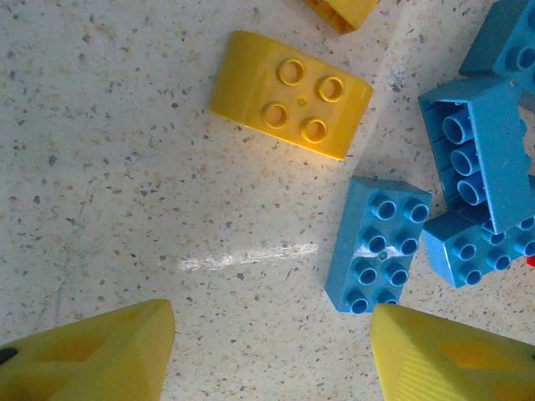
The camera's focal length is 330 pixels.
Locate a blue brick and estimate the distance from the camera (centimeters). (Use 'NOT_FOUND' if it's out of view.)
<376, 246>, 14.4 cm

How far ahead along the tool axis is the yellow brick located at <288, 92> from the TCP? (Use 'NOT_FOUND' if it's out of view.)
5.6 cm

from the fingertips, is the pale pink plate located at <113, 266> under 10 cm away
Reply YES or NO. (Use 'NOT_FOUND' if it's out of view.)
NOT_FOUND

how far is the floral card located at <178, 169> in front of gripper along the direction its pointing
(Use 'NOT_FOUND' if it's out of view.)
NOT_FOUND

